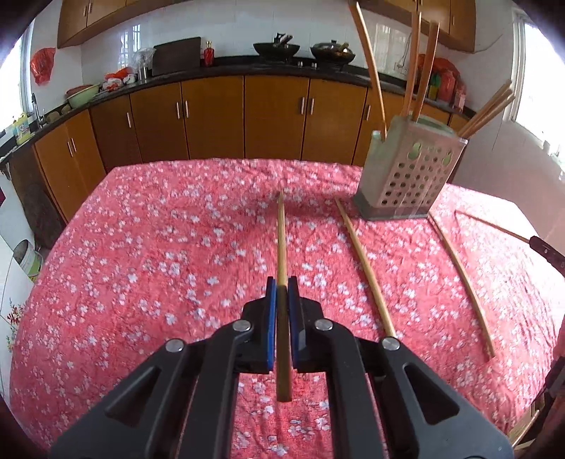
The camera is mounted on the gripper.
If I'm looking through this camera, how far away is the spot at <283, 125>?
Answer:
125.0 cm
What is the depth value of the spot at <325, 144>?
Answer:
136.6 cm
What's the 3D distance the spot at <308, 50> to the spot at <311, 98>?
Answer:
66.9 cm
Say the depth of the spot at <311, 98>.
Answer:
113.6 cm
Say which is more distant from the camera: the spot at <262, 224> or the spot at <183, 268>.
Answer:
The spot at <262, 224>
